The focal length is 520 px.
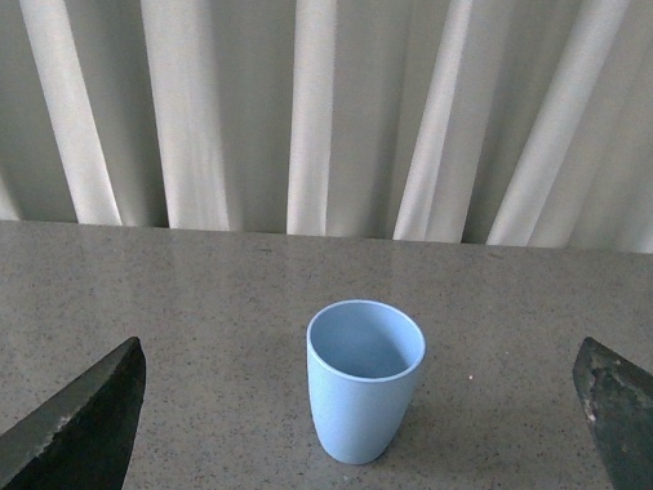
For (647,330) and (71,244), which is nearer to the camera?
(647,330)

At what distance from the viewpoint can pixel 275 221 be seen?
68.5cm

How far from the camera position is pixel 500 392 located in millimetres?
451

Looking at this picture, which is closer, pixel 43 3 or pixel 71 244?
pixel 43 3

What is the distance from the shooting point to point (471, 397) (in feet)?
1.459

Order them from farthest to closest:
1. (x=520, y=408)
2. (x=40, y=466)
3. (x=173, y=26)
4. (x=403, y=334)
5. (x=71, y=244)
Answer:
1. (x=71, y=244)
2. (x=173, y=26)
3. (x=520, y=408)
4. (x=403, y=334)
5. (x=40, y=466)

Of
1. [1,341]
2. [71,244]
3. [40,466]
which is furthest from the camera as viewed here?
[71,244]

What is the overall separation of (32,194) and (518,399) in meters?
0.642

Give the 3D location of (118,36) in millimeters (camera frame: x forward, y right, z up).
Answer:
(550, -227, 227)

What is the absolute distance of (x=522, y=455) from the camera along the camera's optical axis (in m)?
0.397

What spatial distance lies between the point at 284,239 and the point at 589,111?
1.227 feet

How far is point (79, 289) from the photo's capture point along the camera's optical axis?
54.9cm

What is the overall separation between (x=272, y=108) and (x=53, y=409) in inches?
22.04

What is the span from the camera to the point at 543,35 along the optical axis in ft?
1.768

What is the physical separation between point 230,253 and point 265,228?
0.278ft

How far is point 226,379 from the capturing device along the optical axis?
44.7 centimetres

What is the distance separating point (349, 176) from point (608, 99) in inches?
11.36

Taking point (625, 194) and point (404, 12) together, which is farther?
point (625, 194)

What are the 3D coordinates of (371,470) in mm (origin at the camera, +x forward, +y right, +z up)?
(379, 33, -166)

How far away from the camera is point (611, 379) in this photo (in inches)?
3.54

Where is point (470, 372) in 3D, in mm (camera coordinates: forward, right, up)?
(470, 130, -115)

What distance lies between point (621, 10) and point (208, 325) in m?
0.491

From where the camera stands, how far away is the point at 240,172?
0.631 m
